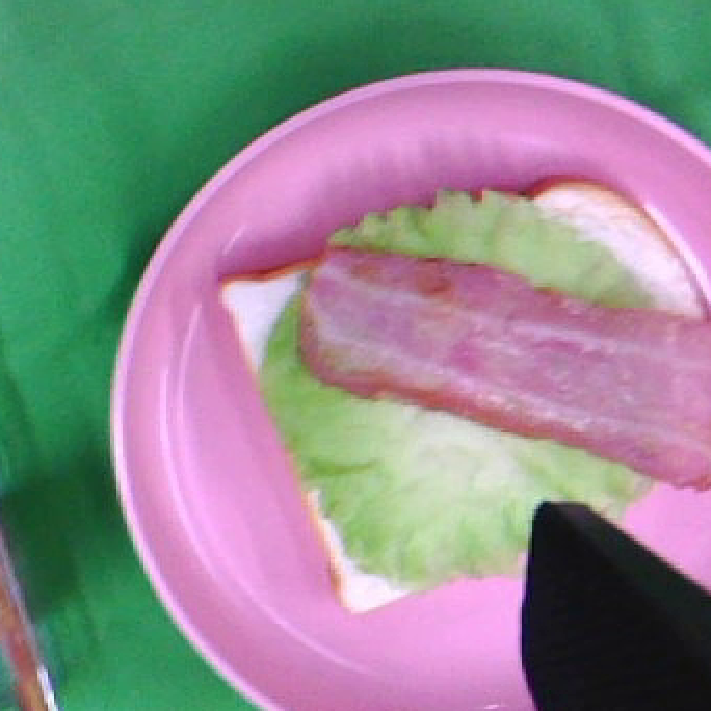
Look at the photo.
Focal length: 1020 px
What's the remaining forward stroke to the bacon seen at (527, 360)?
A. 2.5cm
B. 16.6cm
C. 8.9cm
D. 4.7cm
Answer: B.
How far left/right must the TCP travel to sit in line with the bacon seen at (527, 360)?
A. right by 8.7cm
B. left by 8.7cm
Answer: A.
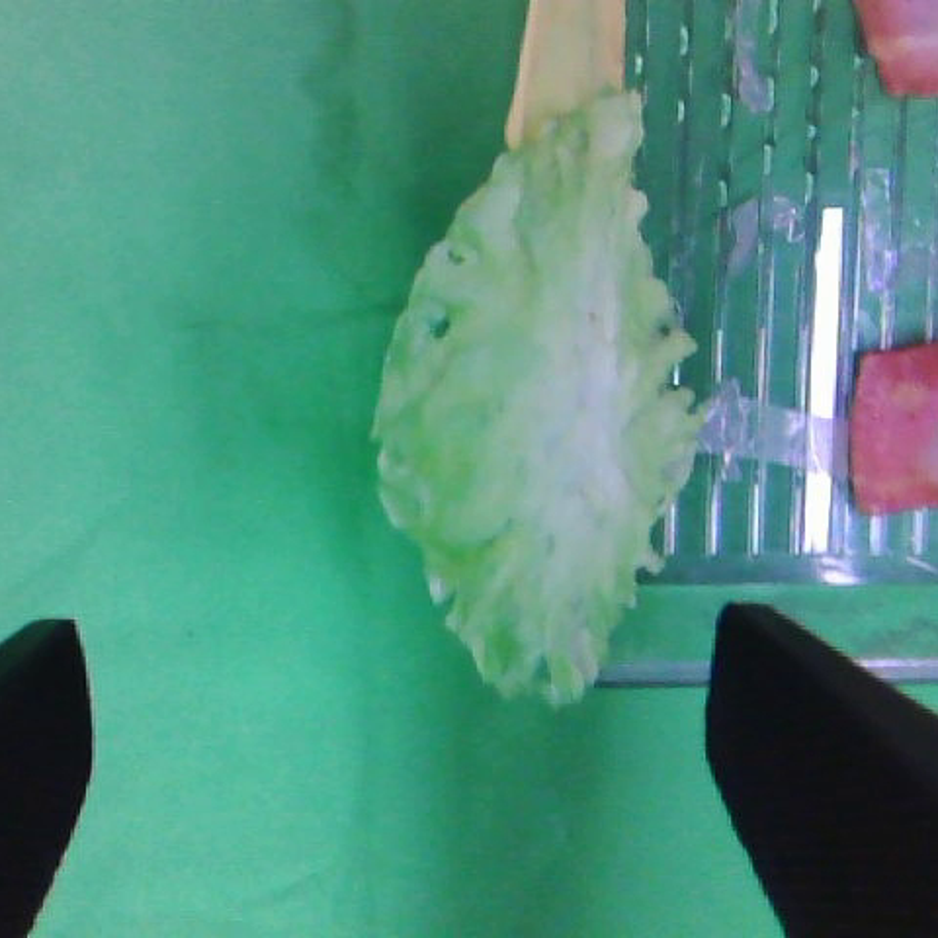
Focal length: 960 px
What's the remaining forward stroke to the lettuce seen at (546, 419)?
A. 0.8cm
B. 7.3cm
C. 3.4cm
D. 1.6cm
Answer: B.
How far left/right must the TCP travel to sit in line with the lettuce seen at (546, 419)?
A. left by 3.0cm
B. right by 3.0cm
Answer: B.
